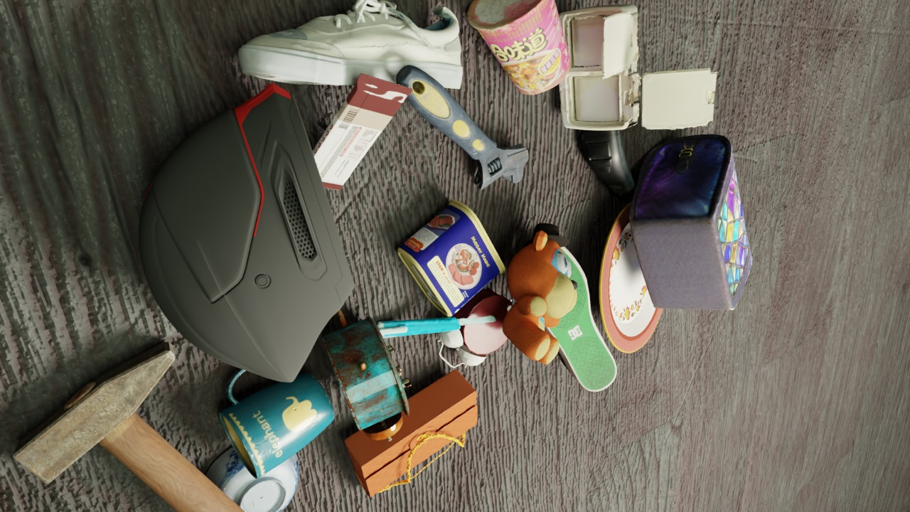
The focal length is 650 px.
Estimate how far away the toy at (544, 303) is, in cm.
82.1
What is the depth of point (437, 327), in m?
0.80
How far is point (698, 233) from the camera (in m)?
0.89
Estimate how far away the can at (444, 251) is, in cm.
79.3
